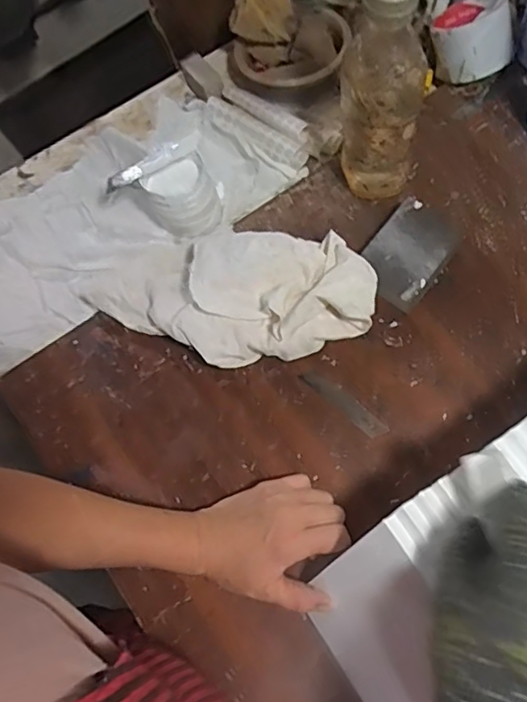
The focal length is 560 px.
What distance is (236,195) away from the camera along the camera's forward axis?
2.274ft

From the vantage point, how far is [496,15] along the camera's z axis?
1.996ft

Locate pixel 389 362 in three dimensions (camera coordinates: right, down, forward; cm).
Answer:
(12.6, 1.3, 54.6)

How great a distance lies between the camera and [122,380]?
60.4 centimetres

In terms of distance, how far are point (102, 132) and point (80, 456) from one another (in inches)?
16.85

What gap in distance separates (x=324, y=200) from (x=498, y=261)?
203 millimetres

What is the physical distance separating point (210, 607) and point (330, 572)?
130 mm

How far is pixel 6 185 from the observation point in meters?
0.806

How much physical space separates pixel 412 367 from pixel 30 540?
1.167 feet

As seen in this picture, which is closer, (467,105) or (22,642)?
(22,642)

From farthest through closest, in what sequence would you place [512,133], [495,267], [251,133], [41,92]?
[41,92] → [251,133] → [512,133] → [495,267]

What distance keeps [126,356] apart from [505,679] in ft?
1.536

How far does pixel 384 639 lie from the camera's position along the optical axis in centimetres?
39.4

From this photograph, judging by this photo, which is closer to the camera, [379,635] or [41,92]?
[379,635]

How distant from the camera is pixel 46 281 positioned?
704mm

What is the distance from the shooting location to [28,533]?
42.4 centimetres

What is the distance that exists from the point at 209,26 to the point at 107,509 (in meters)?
0.696

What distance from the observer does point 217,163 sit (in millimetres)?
750

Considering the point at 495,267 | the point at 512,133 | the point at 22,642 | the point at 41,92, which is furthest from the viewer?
the point at 41,92

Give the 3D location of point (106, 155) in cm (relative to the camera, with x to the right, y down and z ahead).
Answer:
(-19.1, -24.2, 77.8)

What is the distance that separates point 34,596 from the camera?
0.995ft

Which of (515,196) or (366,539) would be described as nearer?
(366,539)

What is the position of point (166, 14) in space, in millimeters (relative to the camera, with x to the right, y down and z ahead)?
(-121, -443, 827)
